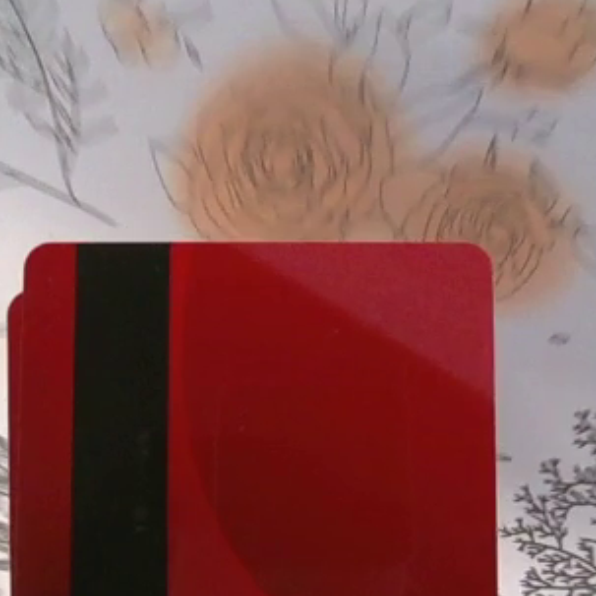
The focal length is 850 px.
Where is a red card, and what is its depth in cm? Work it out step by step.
Pixel: (258, 569)
Edge pixels: (17, 559), (495, 557)
Size in the image = sqrt((495 - 17)^2 + (559 - 557)^2) = 478 px
True size: about 5.2 cm
Depth = focal length * true size / size in the image = 850 * 5.2 / 478 = 9.2 cm
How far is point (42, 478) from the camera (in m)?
0.09
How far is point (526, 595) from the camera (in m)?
0.16
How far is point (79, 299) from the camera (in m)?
0.10
